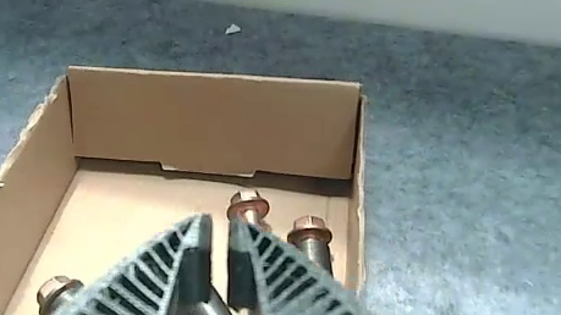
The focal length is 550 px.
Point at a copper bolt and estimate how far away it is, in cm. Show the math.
Position in the image: (248, 206)
Endpoints: (229, 201), (268, 212)
Apparent span = √((268 − 229)² + (212 − 201)²) = 41 px
Physical span ≈ 2.0 cm
Distance from the camera = focal length × physical span ÷ apparent span = 550 × 2.0 ÷ 41 = 26.8 cm
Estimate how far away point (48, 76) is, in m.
0.365
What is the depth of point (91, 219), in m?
0.276
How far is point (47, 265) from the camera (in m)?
0.258
